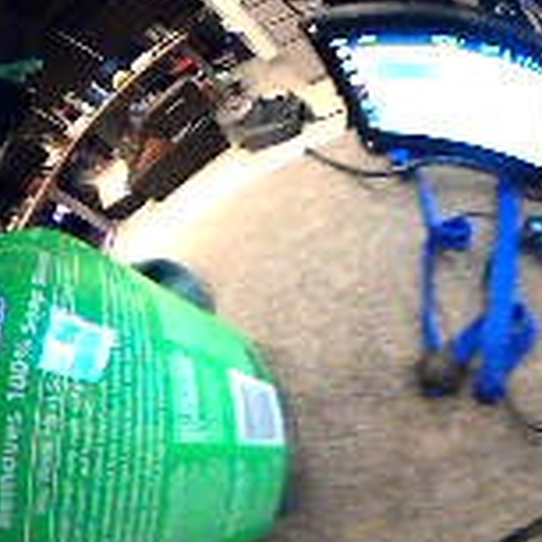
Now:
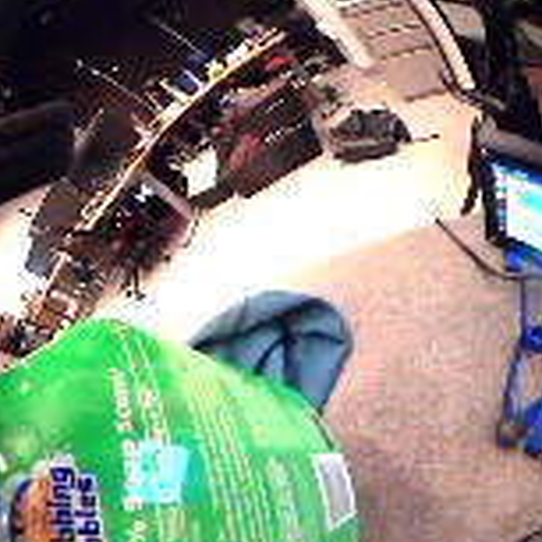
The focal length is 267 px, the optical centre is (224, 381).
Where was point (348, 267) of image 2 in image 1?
[211, 225]
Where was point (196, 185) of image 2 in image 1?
[109, 196]
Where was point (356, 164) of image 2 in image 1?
[262, 151]
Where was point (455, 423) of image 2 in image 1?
[356, 374]
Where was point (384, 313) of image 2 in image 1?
[249, 261]
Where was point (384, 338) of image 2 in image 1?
[251, 289]
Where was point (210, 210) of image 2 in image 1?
[126, 221]
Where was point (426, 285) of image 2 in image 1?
[296, 216]
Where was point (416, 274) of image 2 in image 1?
[283, 209]
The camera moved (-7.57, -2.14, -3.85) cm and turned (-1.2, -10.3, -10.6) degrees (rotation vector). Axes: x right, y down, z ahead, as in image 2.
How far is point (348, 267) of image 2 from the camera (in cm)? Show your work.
In image 1: (211, 225)
Lens distortion: too large to triangulate
Estimated depth ≈ 24.8 cm
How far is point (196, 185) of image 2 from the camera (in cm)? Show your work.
In image 1: (109, 196)
Lens distortion: too large to triangulate
Estimated depth ≈ 177.6 cm
